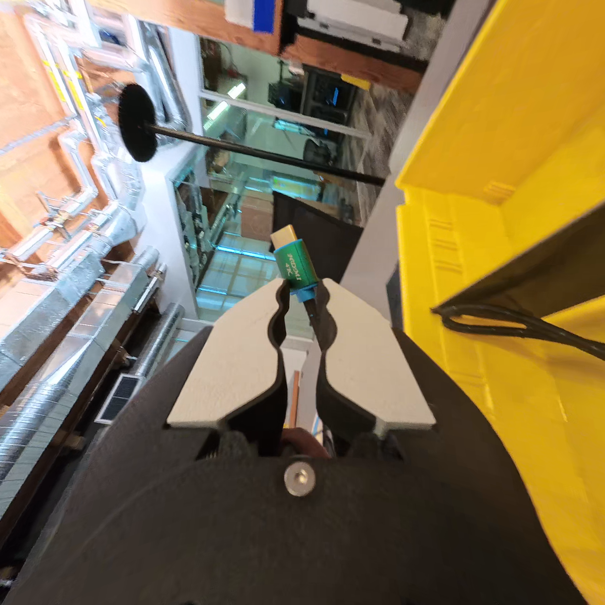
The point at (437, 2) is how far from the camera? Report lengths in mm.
1724 millimeters
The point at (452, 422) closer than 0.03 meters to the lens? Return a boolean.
false
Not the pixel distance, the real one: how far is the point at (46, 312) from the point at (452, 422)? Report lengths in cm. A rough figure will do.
312 centimeters
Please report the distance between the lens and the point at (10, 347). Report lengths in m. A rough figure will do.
1.95 meters
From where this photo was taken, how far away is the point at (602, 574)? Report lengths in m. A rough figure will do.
0.12 meters
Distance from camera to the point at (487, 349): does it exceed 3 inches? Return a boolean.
true
